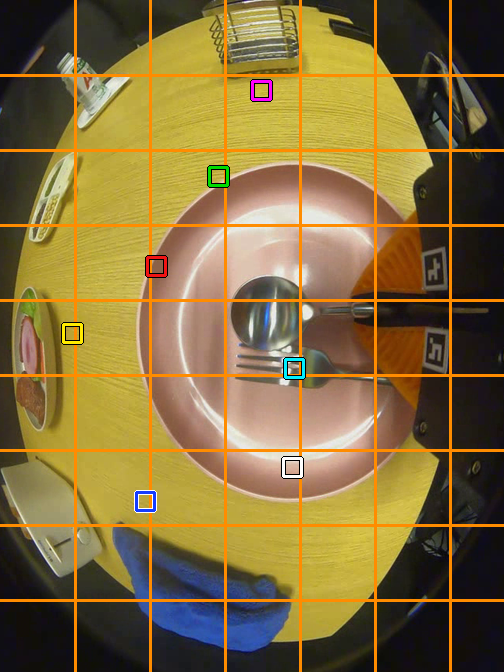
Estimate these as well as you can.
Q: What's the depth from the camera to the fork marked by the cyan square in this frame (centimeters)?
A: About 15.3 cm.
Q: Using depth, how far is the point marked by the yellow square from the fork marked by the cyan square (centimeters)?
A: That's roughly 26.9 cm.
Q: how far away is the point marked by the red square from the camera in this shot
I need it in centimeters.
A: That's 15.4 cm.
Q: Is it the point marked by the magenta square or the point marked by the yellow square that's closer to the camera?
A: The point marked by the magenta square.
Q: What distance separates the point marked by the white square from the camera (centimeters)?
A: Approximately 14.5 cm.
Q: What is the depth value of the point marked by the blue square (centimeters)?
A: About 19.1 cm from the camera.
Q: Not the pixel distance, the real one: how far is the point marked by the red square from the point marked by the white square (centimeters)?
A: Just about 16.4 cm.
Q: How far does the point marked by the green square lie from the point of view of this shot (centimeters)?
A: Its depth is about 18.1 cm.
